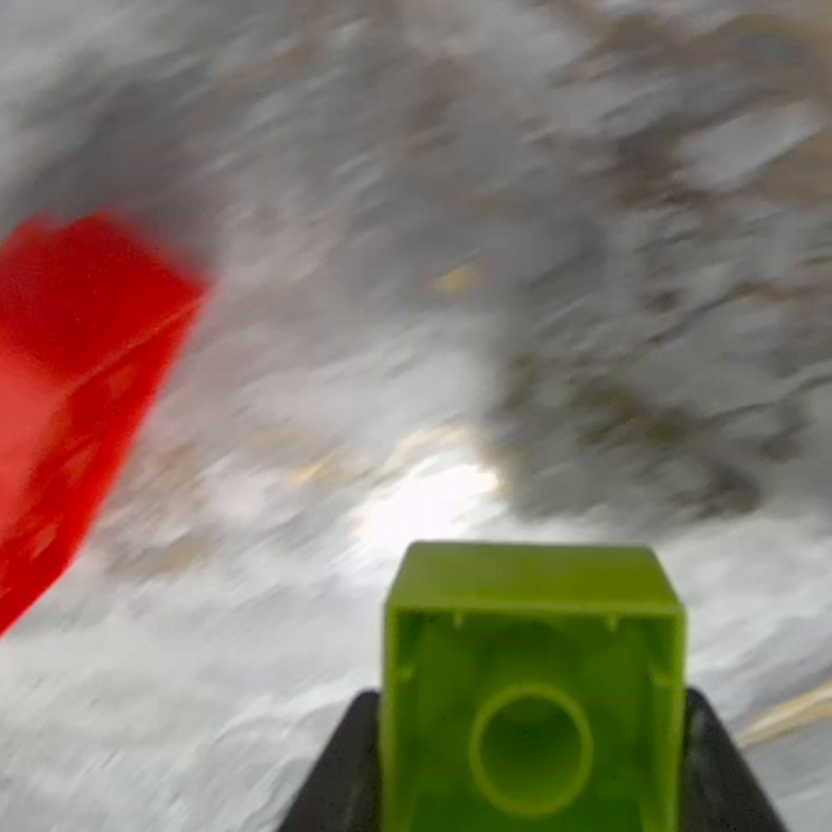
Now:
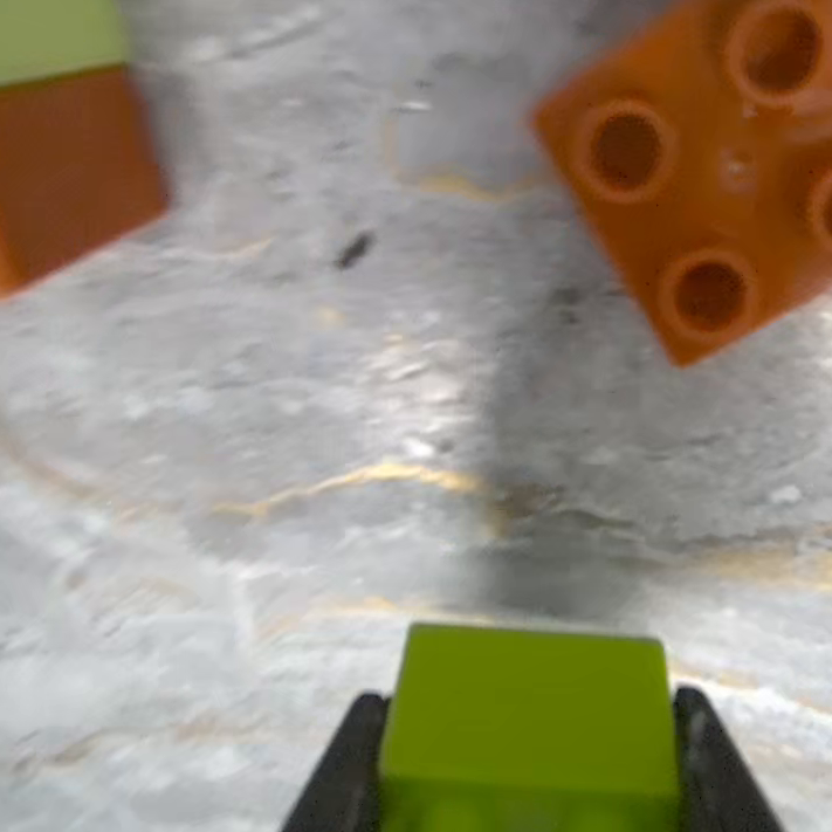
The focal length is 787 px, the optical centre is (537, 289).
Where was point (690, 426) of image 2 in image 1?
out of view
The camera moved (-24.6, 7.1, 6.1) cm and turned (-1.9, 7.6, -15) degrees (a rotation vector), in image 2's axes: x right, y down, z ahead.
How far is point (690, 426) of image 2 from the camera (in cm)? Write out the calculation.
Same point in image 1: out of view, so can't triangulate
Depth ≈ 10.8 cm
